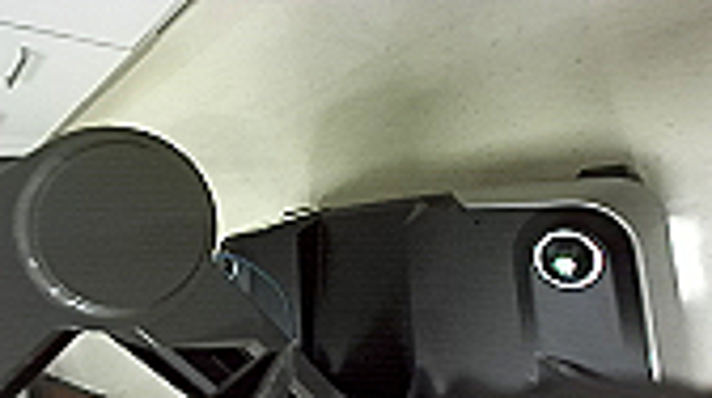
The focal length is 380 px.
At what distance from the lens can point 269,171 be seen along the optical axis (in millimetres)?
1020

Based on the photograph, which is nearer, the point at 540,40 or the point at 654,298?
the point at 654,298

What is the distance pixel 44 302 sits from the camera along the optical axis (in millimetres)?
216

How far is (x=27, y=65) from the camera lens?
1.02 meters

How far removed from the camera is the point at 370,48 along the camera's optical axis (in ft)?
2.63

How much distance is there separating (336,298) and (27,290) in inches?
16.03

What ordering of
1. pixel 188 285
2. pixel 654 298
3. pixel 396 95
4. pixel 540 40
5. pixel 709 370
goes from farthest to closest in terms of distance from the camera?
pixel 396 95 → pixel 540 40 → pixel 709 370 → pixel 654 298 → pixel 188 285

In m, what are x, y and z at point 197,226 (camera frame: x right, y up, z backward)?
(-0.111, -0.019, -0.267)

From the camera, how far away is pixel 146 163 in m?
0.25

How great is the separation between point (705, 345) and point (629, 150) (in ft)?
0.90

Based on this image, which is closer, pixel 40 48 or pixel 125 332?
pixel 125 332

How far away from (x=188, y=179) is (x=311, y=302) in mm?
369

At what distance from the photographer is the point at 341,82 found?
855mm

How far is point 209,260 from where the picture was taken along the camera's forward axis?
0.918 ft

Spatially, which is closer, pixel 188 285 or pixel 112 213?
pixel 112 213

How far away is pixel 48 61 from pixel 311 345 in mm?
1049

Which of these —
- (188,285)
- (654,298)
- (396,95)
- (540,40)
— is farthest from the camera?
(396,95)

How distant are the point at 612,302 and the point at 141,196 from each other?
1.252ft

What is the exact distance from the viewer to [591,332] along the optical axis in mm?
342

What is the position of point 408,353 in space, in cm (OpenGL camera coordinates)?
(6.8, -19.6, -48.4)

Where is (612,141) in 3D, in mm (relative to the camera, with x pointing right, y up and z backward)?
(374, 84, -557)

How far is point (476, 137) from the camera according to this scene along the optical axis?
2.238ft

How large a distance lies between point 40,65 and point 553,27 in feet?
4.07
